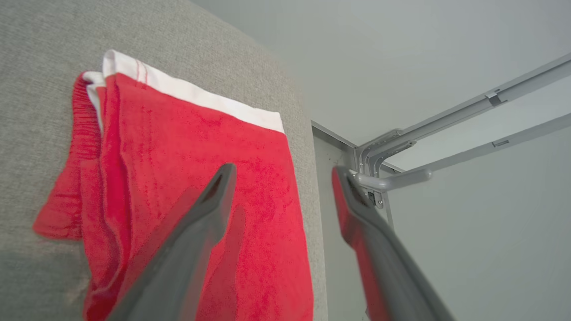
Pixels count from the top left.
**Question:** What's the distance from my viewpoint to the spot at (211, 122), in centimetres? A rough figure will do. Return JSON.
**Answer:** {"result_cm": 18}

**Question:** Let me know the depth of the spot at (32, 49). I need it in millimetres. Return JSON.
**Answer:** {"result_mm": 128}

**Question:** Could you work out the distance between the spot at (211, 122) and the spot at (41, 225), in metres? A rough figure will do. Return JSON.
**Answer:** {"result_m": 0.11}

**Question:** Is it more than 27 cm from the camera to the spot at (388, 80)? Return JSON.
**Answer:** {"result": true}

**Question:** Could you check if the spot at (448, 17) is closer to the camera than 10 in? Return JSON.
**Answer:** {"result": false}

